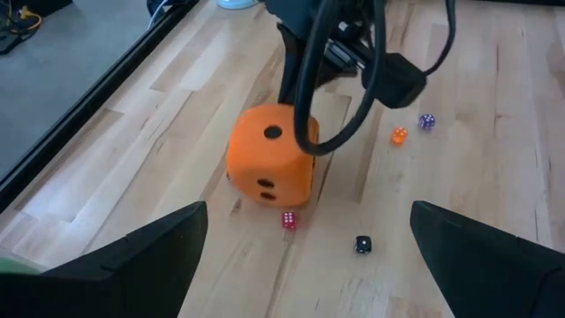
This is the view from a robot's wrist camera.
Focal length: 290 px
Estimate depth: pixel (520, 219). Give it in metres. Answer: approx. 0.278 meters
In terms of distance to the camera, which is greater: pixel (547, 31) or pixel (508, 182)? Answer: pixel (547, 31)
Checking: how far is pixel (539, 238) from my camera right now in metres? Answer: approx. 0.267 meters
